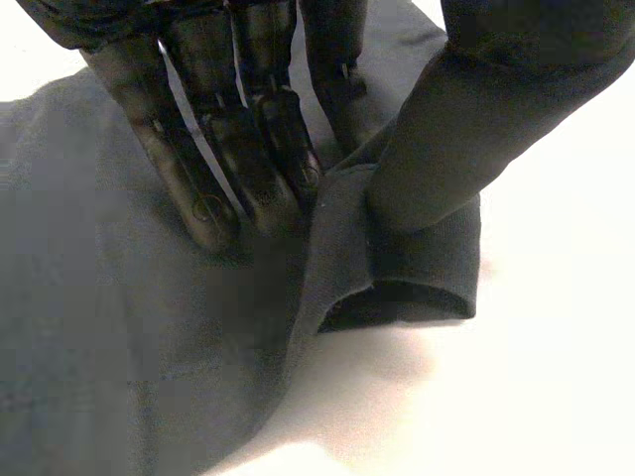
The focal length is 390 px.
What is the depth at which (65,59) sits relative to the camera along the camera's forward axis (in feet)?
2.30

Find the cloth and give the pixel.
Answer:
(119, 326)

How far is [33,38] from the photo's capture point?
662 mm
